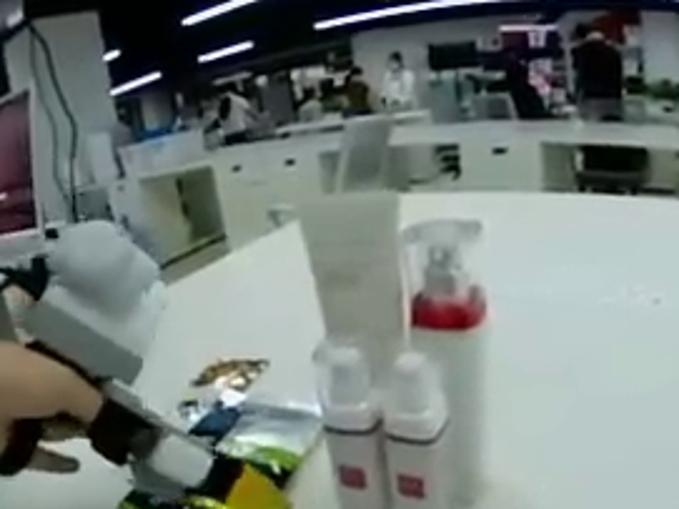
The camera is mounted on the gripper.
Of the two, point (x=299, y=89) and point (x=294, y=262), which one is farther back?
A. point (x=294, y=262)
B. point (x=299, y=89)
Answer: B
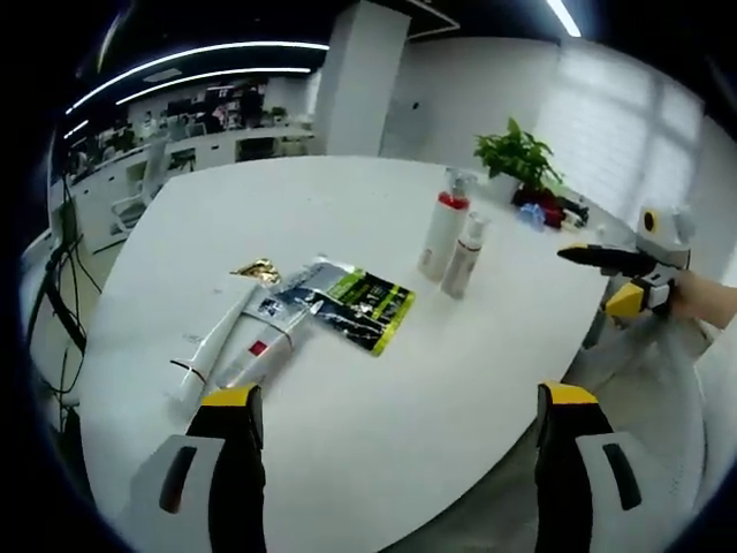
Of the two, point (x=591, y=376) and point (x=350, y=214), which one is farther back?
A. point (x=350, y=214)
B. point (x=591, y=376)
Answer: A
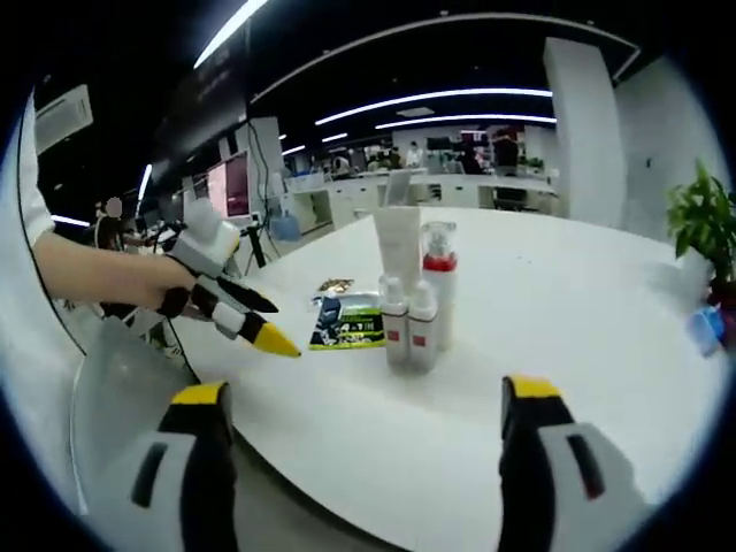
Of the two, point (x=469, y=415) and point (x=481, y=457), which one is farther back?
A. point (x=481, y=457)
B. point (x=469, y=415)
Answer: B
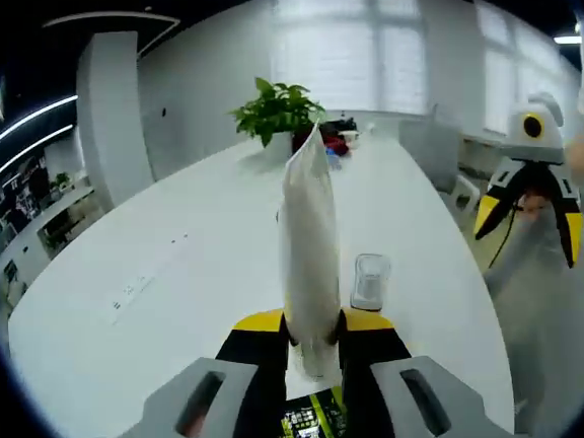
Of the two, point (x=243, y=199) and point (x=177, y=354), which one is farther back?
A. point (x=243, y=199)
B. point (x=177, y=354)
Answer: A
